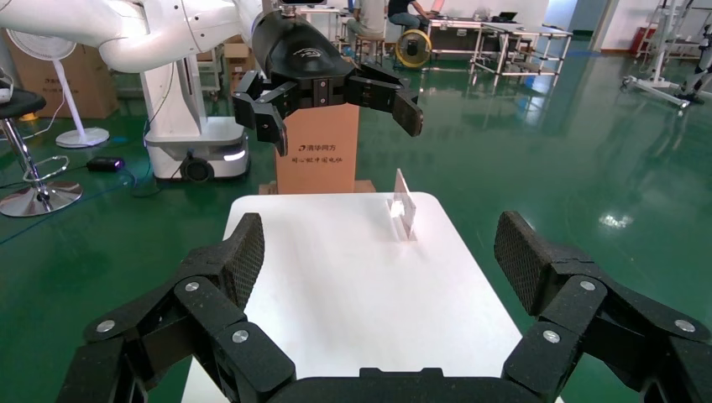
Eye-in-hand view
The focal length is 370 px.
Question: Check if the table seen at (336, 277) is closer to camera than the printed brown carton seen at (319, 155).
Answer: yes

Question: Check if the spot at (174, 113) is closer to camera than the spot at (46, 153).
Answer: yes

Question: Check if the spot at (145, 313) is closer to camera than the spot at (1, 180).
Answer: yes

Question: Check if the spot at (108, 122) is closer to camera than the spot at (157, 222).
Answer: no

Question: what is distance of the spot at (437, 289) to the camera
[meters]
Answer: 0.74

